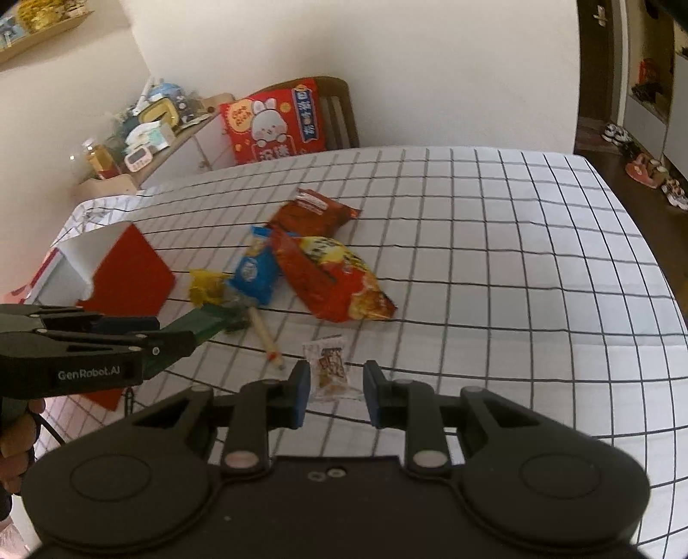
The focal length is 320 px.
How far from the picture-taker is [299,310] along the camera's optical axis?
0.315 metres

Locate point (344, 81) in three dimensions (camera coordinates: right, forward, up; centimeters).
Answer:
(1.9, 84.8, 66.9)

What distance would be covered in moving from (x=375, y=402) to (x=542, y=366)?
19.1 centimetres

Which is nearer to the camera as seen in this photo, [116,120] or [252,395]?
[252,395]

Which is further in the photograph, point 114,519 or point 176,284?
point 176,284

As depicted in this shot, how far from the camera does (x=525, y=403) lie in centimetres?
20.1

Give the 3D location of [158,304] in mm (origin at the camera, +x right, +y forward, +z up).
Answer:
(-232, 368, -13)

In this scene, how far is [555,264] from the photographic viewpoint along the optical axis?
268 mm

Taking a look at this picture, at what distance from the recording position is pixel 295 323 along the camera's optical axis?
30.5 centimetres

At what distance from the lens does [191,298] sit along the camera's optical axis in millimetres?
333

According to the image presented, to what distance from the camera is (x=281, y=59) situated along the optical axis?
2.913 ft

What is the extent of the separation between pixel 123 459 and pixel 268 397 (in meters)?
0.049

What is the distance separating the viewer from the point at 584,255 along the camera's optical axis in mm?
263

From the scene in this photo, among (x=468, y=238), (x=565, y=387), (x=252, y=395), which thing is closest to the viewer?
(x=252, y=395)

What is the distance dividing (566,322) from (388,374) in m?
0.166

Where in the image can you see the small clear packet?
(329, 368)

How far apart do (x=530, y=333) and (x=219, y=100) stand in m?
1.250

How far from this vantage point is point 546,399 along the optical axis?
0.645 ft
